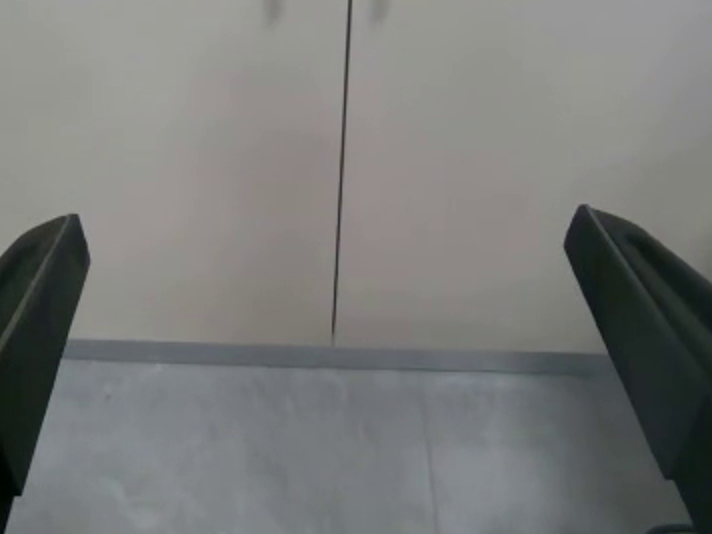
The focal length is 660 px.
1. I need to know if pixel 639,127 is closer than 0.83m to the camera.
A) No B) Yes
B)
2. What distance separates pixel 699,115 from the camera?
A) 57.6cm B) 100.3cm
A)
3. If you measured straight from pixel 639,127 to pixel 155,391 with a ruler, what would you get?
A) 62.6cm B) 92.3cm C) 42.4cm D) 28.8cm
A)
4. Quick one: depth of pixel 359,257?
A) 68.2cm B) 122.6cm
A)
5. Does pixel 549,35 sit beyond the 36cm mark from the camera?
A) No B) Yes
B)
